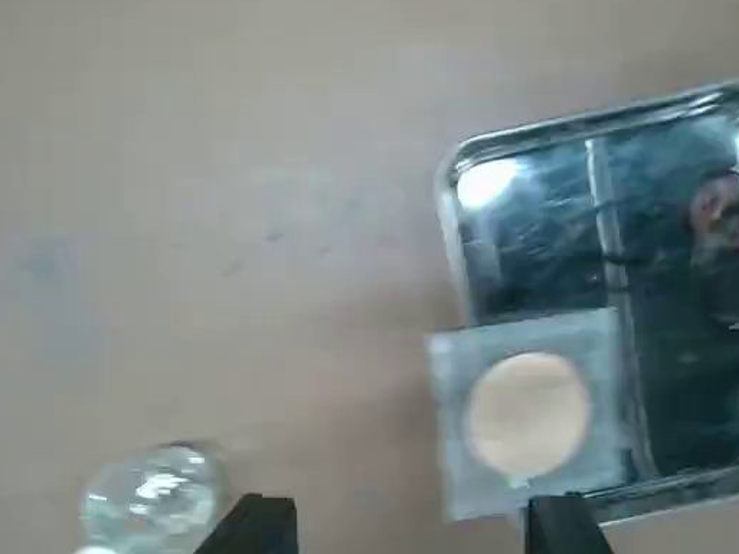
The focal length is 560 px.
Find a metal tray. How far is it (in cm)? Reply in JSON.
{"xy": [548, 203], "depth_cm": 35.3}
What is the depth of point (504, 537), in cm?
39.6
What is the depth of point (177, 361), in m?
0.372
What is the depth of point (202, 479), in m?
0.387
